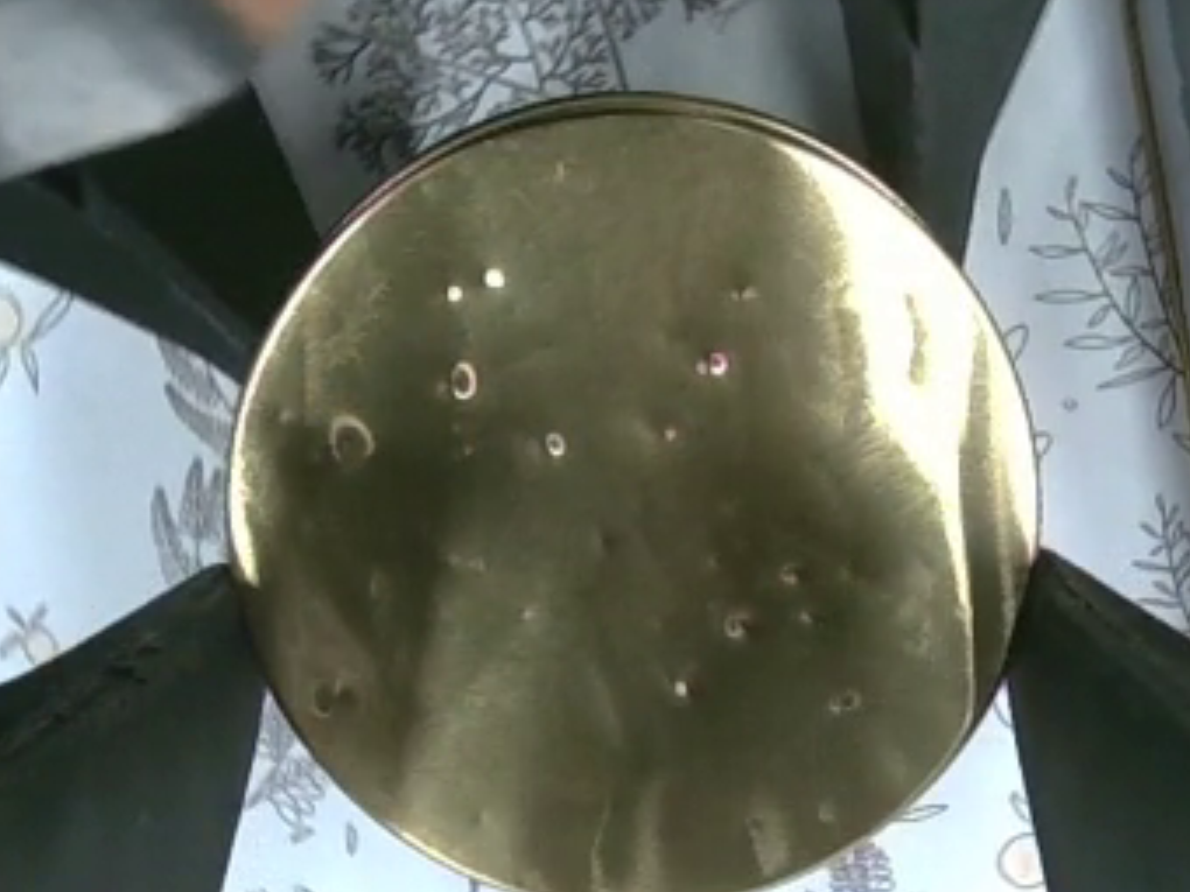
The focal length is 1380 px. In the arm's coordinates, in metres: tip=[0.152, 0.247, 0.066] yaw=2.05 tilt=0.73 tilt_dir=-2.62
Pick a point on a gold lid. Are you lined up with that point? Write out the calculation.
Gold lid: pixel (638, 477)
Where the gripper would land, going straight down: (639, 590)
Gap right in the image ≈ 0.000 m
Gap up in the image ≈ 0.016 m
Image right, in the arm's axes = (cos(yaw), sin(yaw)) = (cos(2.05), sin(2.05)) = (-0.461, 0.887)
Image up, in the arm's axes = (-sin(yaw), cos(yaw)) = (-0.887, -0.461)
Move = gap right × image right + gap up × image up = 0.000 × (-0.461, 0.887) + 0.016 × (-0.887, -0.461) = (-0.014, -0.007) m
Goal = tip + move = (0.152, 0.247) + (-0.014, -0.007) = (0.138, 0.240) m
Length of the move = √((-0.014)² + (-0.007)²) = 0.016 m
Lined up (within 0.02 m)? 0.016 < 0.02, so yes
